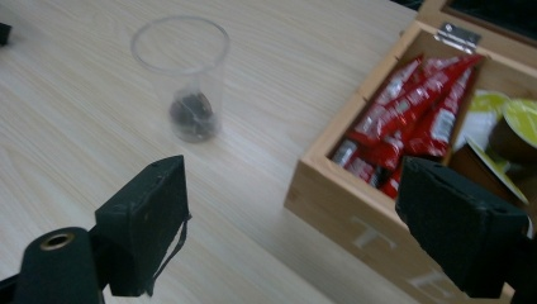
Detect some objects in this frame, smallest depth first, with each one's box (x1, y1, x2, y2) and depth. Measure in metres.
1. wooden tea box: [285, 0, 537, 303], 0.181 m
2. red packet: [380, 166, 403, 199], 0.188 m
3. red packet: [405, 68, 474, 157], 0.198 m
4. red packet: [348, 56, 423, 146], 0.202 m
5. red packet: [360, 124, 414, 171], 0.202 m
6. red packet: [332, 139, 358, 167], 0.204 m
7. red packet: [374, 54, 483, 142], 0.208 m
8. red packet: [346, 156, 385, 187], 0.209 m
9. clear plastic cup: [130, 15, 229, 142], 0.248 m
10. red packet: [420, 56, 465, 77], 0.253 m

